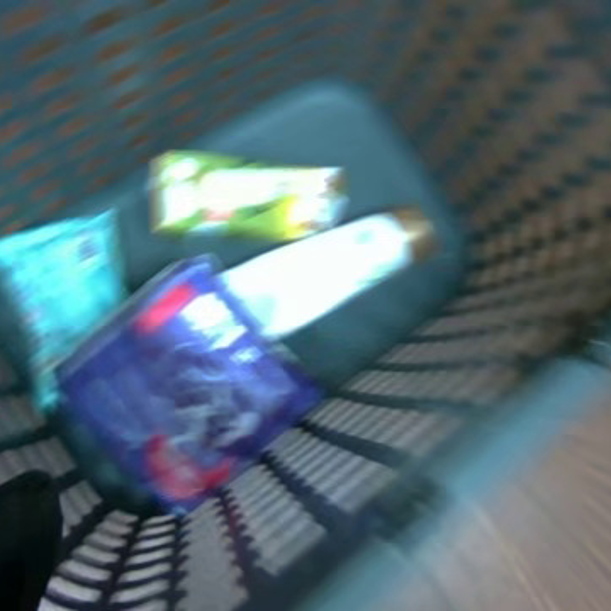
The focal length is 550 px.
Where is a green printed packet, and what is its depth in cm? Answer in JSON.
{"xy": [219, 194], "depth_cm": 40.4}
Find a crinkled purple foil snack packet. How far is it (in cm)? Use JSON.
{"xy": [185, 391], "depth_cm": 34.1}
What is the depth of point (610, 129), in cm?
32.2
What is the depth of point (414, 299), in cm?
46.5
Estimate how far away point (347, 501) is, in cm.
22.1
